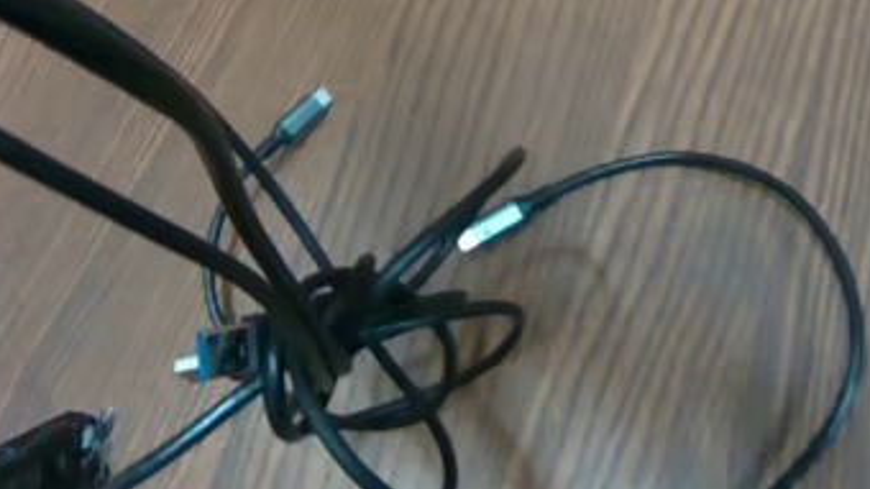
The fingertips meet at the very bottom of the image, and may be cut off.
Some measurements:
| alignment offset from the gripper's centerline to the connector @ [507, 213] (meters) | left: 0.006; down: 0.090 |
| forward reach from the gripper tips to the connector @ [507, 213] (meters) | 0.224 |
